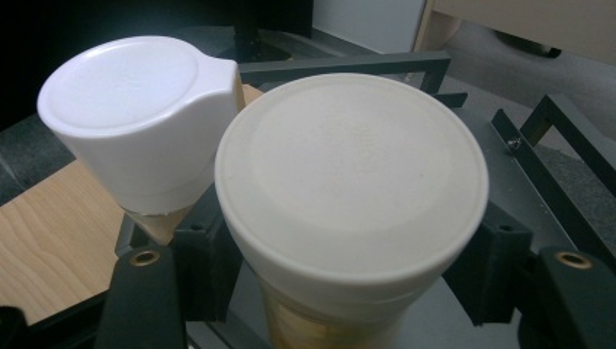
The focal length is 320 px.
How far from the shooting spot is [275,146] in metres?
0.054

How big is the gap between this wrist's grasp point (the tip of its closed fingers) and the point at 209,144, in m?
0.048

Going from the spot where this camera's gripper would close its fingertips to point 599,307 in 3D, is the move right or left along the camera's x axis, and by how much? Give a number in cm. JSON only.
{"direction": "right", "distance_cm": 3.8}

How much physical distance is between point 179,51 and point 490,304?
126mm

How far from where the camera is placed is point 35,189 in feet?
1.237

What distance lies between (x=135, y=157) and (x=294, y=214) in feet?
0.257

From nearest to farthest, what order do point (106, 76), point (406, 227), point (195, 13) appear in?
1. point (406, 227)
2. point (106, 76)
3. point (195, 13)

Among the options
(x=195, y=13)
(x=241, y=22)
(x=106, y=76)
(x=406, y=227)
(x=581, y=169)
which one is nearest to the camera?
(x=406, y=227)

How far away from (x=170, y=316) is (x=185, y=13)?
69.90 inches

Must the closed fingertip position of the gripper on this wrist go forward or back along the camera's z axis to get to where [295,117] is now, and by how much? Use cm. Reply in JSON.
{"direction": "back", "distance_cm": 5.5}

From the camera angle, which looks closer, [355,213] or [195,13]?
[355,213]

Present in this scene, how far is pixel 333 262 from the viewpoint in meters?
0.042

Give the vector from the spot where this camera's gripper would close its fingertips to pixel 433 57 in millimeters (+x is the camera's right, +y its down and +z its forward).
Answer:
(88, -99, 128)

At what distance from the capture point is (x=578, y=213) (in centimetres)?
19.8

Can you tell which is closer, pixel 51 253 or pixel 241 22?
pixel 51 253

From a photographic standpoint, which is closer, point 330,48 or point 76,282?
point 76,282

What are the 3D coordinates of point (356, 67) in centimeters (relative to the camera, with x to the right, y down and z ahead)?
(3.8, -8.2, 23.9)

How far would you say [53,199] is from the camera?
368 mm

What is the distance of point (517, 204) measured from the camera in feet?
0.729

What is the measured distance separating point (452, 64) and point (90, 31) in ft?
5.293

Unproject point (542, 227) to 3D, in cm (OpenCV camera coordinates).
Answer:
(15.9, 3.5, 21.1)

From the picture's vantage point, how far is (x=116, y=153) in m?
0.099

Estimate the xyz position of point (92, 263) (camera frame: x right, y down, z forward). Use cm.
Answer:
(-21.8, 9.0, 31.8)

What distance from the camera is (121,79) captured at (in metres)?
0.108

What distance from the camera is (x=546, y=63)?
5.082 feet

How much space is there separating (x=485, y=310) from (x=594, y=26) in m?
1.462

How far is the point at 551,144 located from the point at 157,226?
4.912ft
